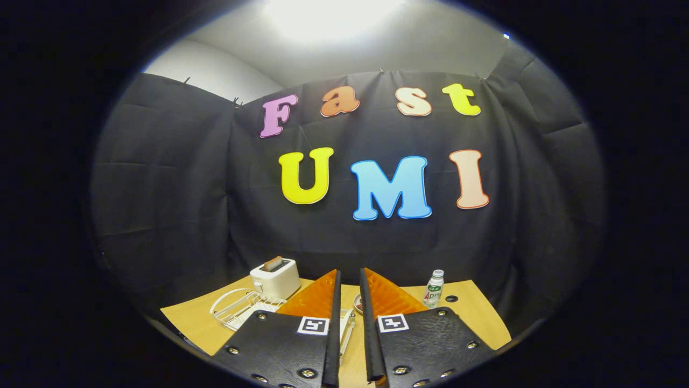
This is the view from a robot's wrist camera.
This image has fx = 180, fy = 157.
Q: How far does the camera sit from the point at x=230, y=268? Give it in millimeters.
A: Around 964 millimeters
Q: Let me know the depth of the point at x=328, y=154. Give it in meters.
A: Around 0.835 meters
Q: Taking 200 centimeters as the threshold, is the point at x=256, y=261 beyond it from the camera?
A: No
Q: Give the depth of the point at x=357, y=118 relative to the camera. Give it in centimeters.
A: Around 80.4 centimeters
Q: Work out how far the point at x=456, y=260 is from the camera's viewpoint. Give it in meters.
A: Around 0.673 meters
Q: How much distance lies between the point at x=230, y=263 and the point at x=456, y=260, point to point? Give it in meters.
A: Around 1.399 meters
